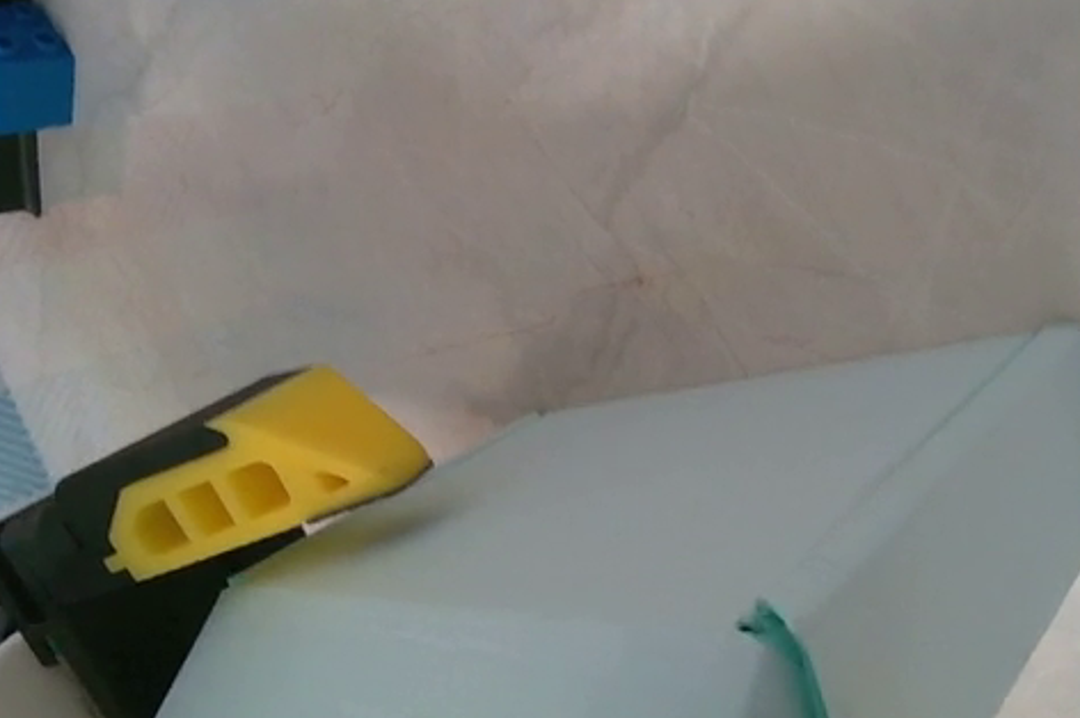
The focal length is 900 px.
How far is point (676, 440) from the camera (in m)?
0.185
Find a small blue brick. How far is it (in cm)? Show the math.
Position in the image: (10, 53)
Edges: (11, 5), (17, 133)
Span in pixels = sqrt((17 - 11)^2 + (133 - 5)^2) = 128 px
Actual span ≈ 5.0 cm
Distance = focal length * actual span / span in pixels = 900 * 5.0 / 128 = 35.2 cm
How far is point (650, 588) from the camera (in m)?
0.118
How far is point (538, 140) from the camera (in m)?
0.227
